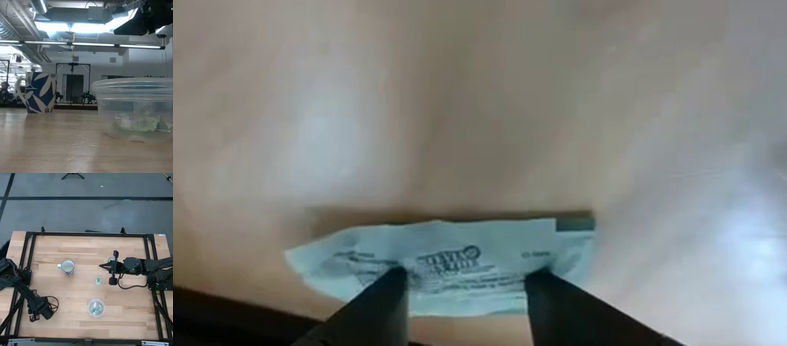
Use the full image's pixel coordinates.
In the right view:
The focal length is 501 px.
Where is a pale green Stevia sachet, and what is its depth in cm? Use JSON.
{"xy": [442, 266], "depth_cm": 9.8}
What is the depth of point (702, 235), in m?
0.084
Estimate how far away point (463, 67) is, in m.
0.065
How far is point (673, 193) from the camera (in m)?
0.078
